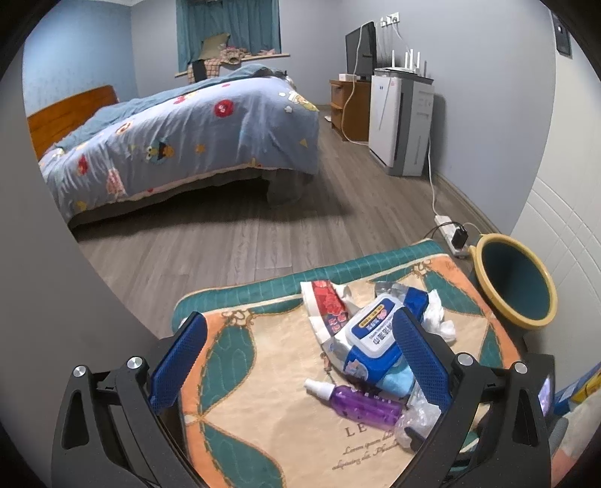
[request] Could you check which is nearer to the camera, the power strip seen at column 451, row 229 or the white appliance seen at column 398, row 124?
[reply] power strip
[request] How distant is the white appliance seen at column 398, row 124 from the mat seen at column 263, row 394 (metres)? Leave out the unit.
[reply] 1.25
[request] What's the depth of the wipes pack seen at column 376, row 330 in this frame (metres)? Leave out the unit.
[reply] 0.27
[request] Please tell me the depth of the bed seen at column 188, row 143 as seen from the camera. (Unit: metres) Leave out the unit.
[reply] 0.76
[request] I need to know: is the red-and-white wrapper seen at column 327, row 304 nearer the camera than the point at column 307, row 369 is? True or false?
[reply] False
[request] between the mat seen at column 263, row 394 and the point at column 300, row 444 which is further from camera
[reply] mat seen at column 263, row 394
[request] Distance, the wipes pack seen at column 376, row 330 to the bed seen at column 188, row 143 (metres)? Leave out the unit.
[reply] 0.90
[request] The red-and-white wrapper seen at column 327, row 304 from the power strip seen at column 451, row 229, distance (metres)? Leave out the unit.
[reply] 0.73
